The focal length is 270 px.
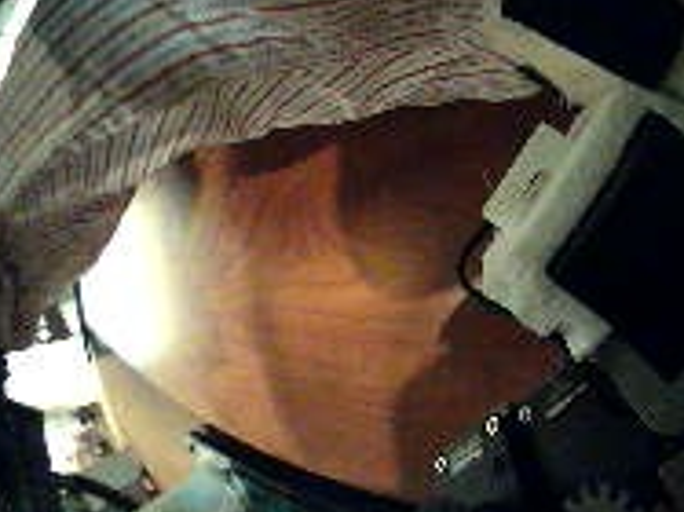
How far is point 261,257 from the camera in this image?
7.27 inches

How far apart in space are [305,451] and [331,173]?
0.20 metres

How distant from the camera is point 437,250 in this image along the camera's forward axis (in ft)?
0.40

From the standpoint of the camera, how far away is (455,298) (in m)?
0.12

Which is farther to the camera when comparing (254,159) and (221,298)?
(221,298)

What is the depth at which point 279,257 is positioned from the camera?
0.17 m

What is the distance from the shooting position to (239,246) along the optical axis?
0.644 feet

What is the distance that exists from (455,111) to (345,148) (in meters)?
0.06

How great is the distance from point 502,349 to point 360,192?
105mm

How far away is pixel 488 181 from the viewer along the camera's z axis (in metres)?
0.11

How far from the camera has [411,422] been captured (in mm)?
136

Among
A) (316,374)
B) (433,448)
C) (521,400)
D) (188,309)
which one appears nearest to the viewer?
(521,400)

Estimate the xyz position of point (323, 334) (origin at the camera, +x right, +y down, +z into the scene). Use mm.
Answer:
(-12, 46, 162)

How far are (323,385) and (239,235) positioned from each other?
0.12m

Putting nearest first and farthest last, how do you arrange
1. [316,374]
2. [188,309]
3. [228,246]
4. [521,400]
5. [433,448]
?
[521,400] → [433,448] → [316,374] → [228,246] → [188,309]

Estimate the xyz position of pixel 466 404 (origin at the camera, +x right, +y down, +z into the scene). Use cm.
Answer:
(5.9, 7.6, 11.9)

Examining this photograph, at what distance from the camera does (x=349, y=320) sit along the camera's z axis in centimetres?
15.1

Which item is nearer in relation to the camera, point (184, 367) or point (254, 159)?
point (254, 159)

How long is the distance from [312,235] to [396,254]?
0.171 feet

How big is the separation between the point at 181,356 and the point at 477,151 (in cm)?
31.5

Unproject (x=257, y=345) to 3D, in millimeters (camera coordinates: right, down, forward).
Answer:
(-62, 63, 195)

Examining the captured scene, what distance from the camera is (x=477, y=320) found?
0.372ft

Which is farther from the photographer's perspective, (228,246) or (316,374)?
(228,246)
